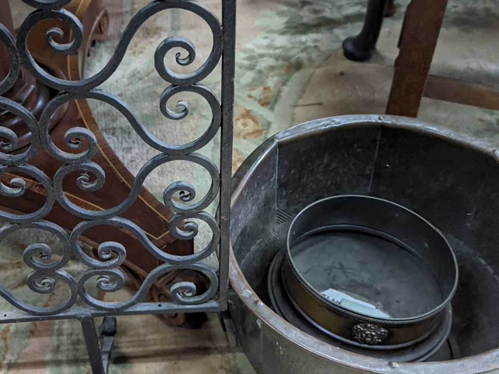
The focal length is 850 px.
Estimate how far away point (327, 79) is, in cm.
123.4
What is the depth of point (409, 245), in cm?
91.5
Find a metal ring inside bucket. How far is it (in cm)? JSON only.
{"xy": [368, 271], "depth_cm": 92.1}
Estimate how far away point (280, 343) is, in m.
0.732
